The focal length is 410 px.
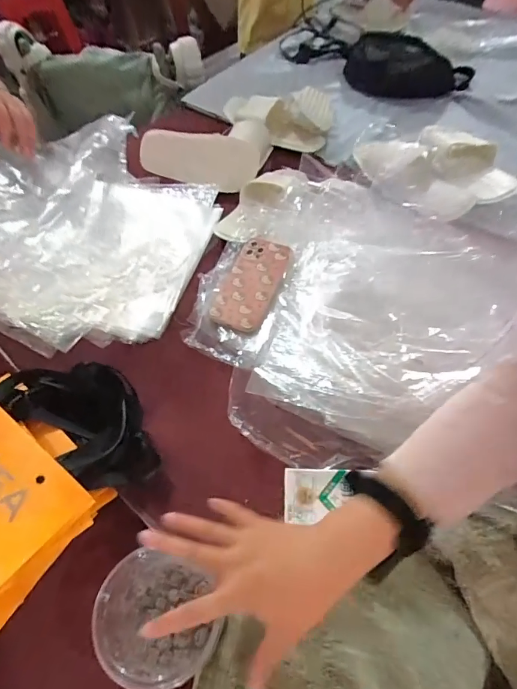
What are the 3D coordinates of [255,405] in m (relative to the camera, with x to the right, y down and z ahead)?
(-0.004, 0.080, 0.524)

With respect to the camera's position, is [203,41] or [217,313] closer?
[217,313]

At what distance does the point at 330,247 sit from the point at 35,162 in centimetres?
49.3

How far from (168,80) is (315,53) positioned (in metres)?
0.374

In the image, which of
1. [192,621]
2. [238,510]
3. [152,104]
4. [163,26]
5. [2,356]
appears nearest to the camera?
[192,621]

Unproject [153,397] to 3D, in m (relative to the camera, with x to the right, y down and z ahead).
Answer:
(-0.138, 0.071, 0.535)

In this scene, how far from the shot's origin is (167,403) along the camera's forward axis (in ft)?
1.745

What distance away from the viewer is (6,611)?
38.8 cm

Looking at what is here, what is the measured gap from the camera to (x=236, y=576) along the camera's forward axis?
30.7cm

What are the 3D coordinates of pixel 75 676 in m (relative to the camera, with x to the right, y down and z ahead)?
(-0.203, 0.367, 0.425)

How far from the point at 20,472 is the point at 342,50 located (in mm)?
1158

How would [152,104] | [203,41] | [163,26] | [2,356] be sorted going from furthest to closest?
[163,26] → [203,41] → [152,104] → [2,356]

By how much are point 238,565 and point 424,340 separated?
368 millimetres

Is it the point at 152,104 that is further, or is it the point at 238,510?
the point at 152,104

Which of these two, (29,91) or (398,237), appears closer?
(398,237)

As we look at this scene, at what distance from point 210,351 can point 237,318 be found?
0.063 meters

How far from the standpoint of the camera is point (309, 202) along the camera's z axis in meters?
0.678

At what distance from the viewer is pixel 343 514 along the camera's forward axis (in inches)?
12.40

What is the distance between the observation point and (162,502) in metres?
0.471

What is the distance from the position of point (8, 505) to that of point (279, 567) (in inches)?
10.17

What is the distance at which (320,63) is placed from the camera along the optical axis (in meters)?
1.042

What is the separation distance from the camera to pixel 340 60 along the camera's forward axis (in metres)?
1.051

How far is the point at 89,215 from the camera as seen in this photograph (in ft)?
2.142
